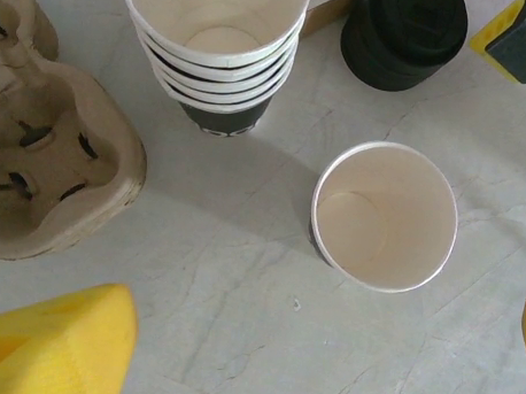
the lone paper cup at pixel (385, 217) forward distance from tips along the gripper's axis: 239 millimetres.
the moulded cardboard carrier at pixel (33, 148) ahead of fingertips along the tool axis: 200 millimetres.
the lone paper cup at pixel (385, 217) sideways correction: 49 millimetres to the right.
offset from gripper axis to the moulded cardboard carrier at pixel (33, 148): 197 millimetres to the left / 66 millimetres down.
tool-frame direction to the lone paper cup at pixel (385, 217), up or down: Down.
